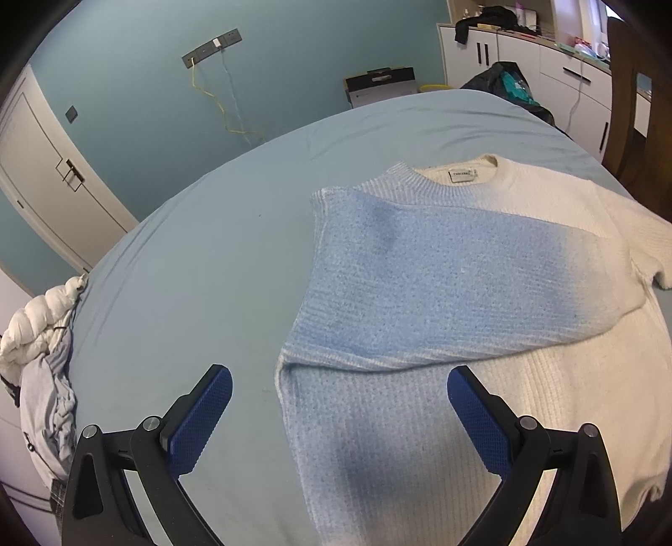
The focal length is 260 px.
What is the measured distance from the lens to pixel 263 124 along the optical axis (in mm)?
1362

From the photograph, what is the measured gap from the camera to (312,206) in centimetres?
43.4

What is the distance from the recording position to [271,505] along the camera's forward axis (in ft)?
0.719

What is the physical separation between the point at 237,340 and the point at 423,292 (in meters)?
0.256

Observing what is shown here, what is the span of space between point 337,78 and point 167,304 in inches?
62.95

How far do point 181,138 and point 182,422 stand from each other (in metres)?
1.819

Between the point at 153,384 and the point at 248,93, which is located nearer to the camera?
the point at 153,384

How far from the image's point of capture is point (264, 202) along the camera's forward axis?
50.4 cm

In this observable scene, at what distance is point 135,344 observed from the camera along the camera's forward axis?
0.401 metres

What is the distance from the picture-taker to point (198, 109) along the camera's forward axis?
113.5 centimetres

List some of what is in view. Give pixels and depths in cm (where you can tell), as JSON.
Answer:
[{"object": "pale blue sheet", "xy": [202, 269], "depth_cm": 44.9}, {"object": "dark bag", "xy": [510, 82]}, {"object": "white puffy jacket", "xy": [38, 319]}]

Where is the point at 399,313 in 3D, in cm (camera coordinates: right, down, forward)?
(6.4, 2.5, 26.6)

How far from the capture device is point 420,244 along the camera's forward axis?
306 millimetres

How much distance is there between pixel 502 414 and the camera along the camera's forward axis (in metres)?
0.072

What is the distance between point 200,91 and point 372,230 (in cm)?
157.8

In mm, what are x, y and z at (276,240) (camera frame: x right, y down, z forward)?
(-104, -84, 430)

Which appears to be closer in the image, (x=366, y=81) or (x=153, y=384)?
(x=153, y=384)

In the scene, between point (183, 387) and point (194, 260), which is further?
point (194, 260)
